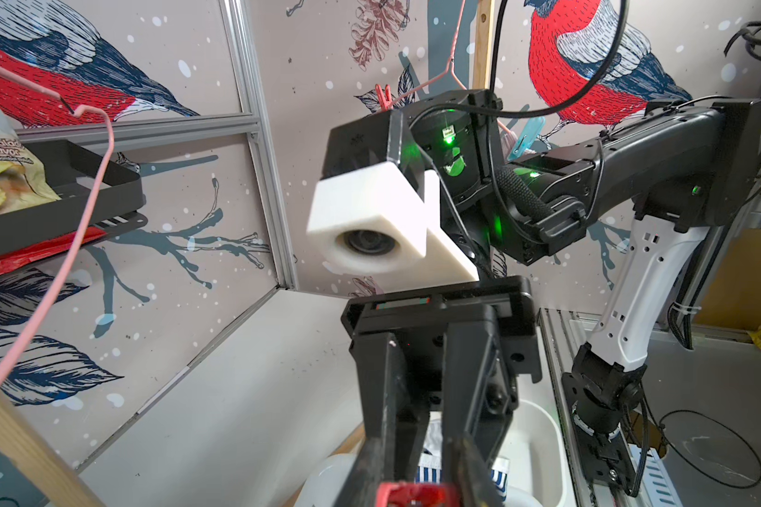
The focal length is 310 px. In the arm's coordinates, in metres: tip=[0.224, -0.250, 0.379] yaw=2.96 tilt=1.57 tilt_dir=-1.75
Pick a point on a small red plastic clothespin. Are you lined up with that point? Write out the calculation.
Small red plastic clothespin: pixel (421, 505)
Spot straight below the gripper: below the image
Offset right in the image ≈ 0.002 m
Offset up in the image ≈ -0.018 m, ignoring height (the point only appears above the landing spot because of the viewpoint)
Image right, in the arm's axes = (cos(yaw), sin(yaw)) = (cos(2.96), sin(2.96)) = (-0.984, 0.181)
Image up, in the arm's axes = (-sin(yaw), cos(yaw)) = (-0.181, -0.984)
Move = offset right × image right + offset up × image up = 0.002 × (-0.984, 0.181) + (-0.018) × (-0.181, -0.984) = (0.001, 0.018) m
Goal = tip + move = (0.224, -0.250) + (0.001, 0.018) = (0.225, -0.232) m
Distance to move = √(0.001² + 0.018²) = 0.018 m
Lined up (within 0.02 m)? 0.018 < 0.02, so yes
